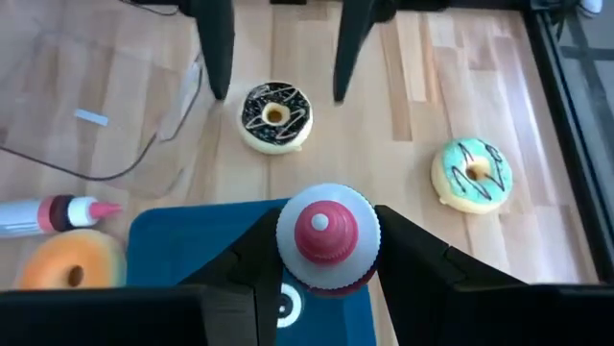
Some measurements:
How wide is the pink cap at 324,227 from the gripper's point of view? about 1.5 centimeters
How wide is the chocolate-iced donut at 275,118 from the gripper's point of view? about 7.6 centimeters
